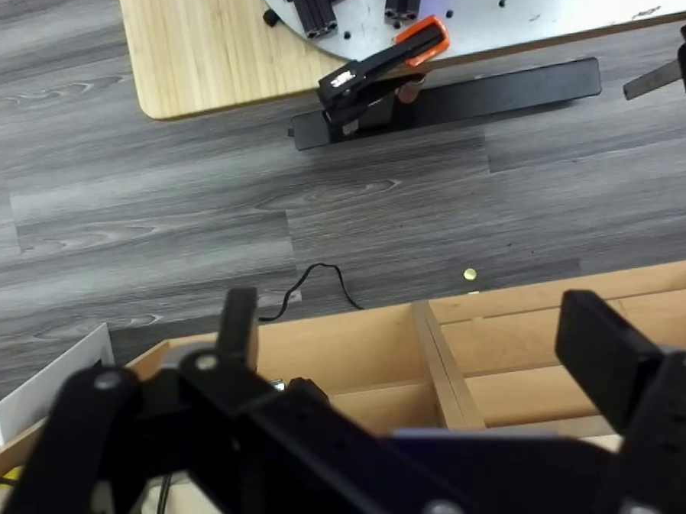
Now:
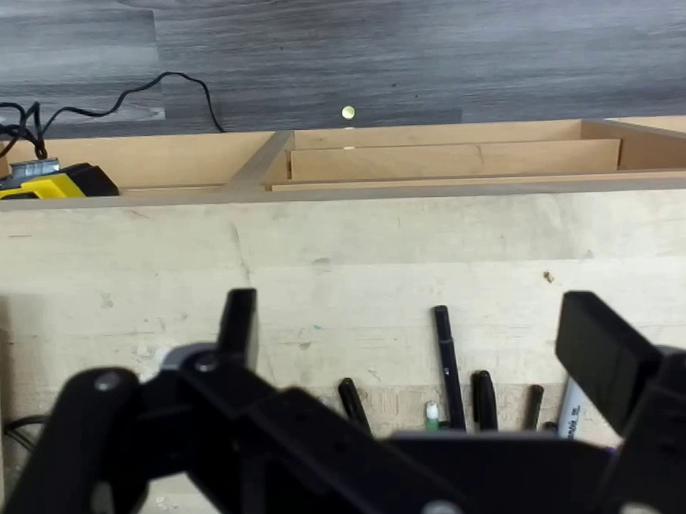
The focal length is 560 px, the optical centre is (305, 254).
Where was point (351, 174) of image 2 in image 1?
[498, 340]
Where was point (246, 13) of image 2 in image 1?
[366, 202]
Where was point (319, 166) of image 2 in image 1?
[467, 335]
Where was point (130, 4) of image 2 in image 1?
[266, 208]
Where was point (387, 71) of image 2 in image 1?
[501, 233]
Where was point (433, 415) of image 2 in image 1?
out of view
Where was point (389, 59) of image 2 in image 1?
[501, 223]
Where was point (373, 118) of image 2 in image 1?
[494, 276]
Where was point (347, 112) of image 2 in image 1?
[469, 274]
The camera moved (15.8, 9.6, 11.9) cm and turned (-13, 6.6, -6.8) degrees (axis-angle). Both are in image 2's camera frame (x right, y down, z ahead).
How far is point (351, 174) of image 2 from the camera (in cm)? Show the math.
Same point in image 1: (498, 340)
Lens distortion: small
Without the rotation = (498, 340) rotated by (13, -6.6, 6.8) degrees = (423, 229)
Shift in x = 423 - 351 = 72 px
Pixels from centre = 423 - 305 = 118 px
Depth = (focal length · move right - pixels from centre · move ahead) / shift = (560 · 15.8 - 118 · 11.9) / 72 = (8848 - 1404.2) / 72 = 7443.8 / 72 = 103.4 cm
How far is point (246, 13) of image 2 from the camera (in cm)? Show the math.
Same point in image 1: (366, 202)
Lens distortion: small
Without the rotation = (366, 202) rotated by (13, -6.6, 6.8) degrees = (316, 74)
Shift in x = 316 - 246 = 70 px
Pixels from centre = 316 - 305 = 11 px
Depth = (focal length · move right - pixels from centre · move ahead) / shift = (560 · 15.8 - 11 · 11.9) / 70 = (8848 - 130.9) / 70 = 8717.1 / 70 = 124.5 cm
